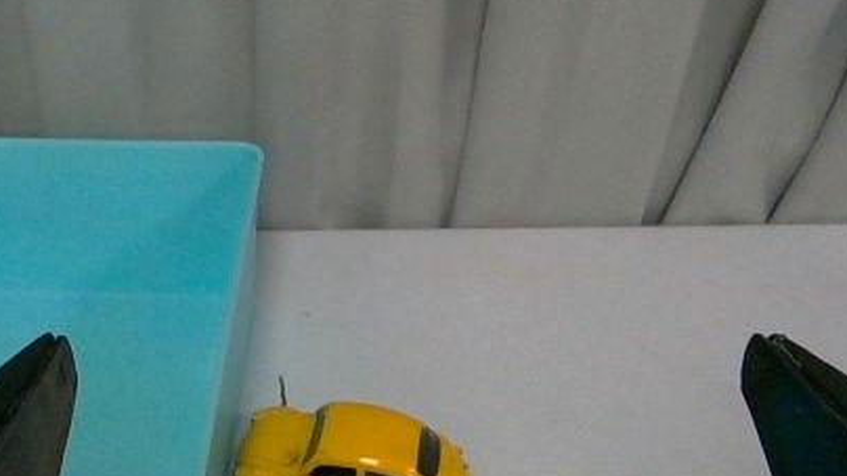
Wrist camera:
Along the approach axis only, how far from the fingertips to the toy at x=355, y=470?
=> about 16.4 centimeters
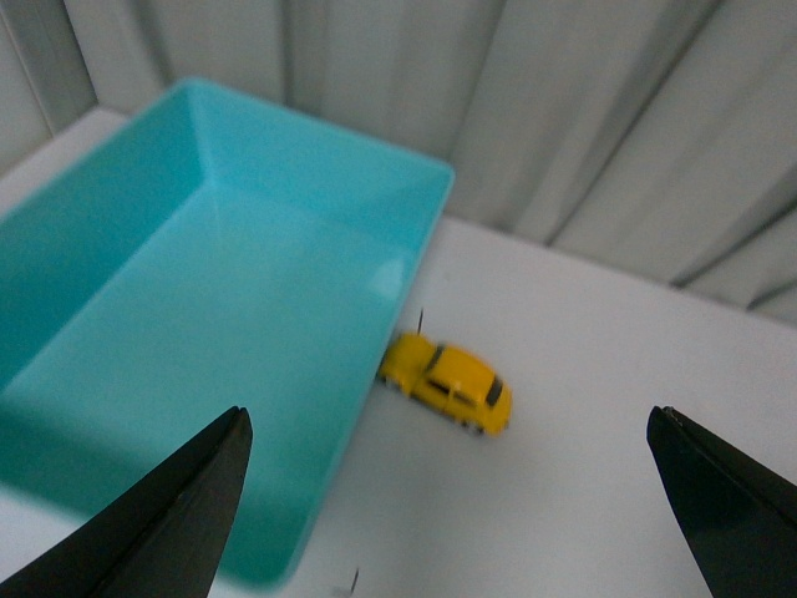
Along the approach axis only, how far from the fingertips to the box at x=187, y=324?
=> about 24.8 centimeters
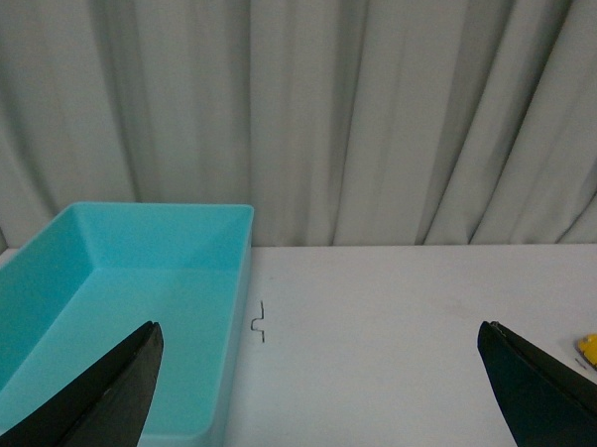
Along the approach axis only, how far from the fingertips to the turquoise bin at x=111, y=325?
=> about 27.0 centimeters
